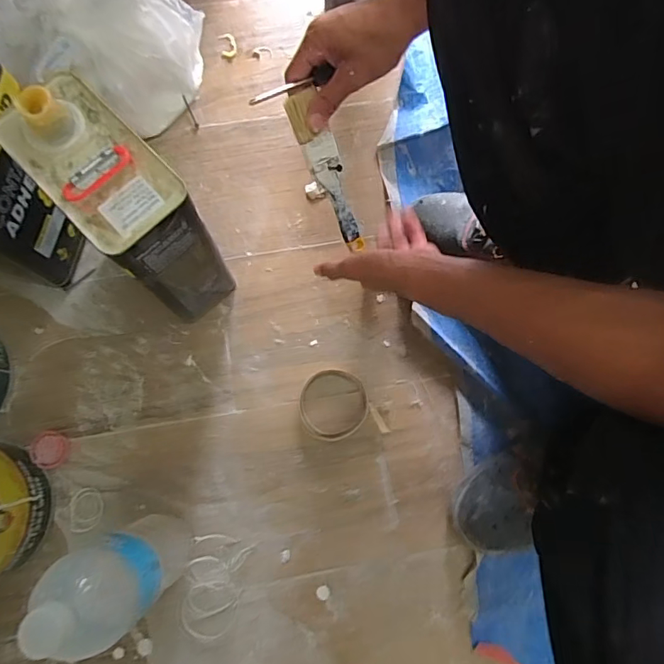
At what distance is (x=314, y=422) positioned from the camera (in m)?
0.593

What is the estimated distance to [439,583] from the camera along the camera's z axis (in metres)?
0.562

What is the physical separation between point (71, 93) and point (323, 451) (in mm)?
445

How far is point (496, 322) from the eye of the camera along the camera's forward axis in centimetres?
37.3

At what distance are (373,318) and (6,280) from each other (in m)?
0.480

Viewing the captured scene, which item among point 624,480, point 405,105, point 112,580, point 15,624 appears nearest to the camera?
point 624,480

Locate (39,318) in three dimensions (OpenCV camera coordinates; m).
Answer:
(-0.376, -0.017, 0.621)

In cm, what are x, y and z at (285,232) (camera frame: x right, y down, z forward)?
(-6.2, -13.4, 64.7)

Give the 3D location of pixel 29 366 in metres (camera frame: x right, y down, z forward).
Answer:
(-0.382, 0.044, 0.608)

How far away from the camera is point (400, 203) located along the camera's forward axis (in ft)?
2.180

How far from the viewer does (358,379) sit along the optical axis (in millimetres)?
605

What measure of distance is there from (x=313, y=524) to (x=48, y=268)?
447 mm

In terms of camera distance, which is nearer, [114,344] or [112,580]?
[112,580]

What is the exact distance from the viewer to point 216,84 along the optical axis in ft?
2.270

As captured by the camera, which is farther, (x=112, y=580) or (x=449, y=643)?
(x=449, y=643)

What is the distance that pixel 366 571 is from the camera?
0.566 m

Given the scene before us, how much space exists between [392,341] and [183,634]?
420mm

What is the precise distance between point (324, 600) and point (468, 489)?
0.693 feet

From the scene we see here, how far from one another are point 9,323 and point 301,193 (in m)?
0.415

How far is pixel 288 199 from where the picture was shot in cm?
65.5

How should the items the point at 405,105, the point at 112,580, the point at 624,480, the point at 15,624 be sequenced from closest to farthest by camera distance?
the point at 624,480 → the point at 112,580 → the point at 15,624 → the point at 405,105

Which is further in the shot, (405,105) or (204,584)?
(405,105)

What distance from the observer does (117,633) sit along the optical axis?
0.372 m
